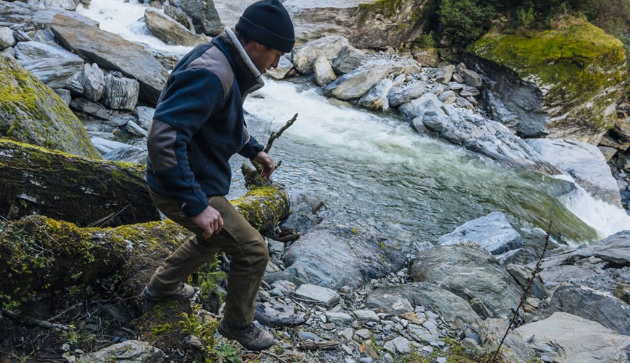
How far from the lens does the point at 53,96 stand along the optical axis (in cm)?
597

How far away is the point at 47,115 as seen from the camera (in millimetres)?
5289

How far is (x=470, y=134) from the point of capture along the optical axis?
50.7ft

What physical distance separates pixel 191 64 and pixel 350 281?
3888 millimetres

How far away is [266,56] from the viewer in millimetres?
2895

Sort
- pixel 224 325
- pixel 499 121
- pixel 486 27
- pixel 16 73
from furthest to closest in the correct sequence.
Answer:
pixel 486 27 > pixel 499 121 > pixel 16 73 > pixel 224 325

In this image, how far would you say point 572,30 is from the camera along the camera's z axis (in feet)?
64.5

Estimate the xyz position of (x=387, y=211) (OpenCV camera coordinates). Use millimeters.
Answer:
(1502, 620, 9875)

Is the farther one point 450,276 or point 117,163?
point 450,276

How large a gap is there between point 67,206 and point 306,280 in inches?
103

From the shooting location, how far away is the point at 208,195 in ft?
9.54

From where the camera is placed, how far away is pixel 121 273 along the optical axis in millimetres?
3512

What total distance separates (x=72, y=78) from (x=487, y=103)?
15.1 meters

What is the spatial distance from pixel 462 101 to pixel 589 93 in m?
5.10

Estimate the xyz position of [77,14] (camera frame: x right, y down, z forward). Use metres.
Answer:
(-7.99, -5.63, 16.02)

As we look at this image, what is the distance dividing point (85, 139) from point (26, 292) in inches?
142

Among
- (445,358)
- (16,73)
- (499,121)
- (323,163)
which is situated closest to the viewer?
(445,358)

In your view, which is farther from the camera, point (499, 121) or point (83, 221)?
point (499, 121)

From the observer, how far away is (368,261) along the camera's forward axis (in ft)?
21.3

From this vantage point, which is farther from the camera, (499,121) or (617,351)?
(499,121)

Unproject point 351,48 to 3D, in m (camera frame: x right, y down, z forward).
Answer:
(1.49, -5.42, 19.34)

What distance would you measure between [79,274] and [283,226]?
438 centimetres

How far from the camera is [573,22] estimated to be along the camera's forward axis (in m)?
20.1
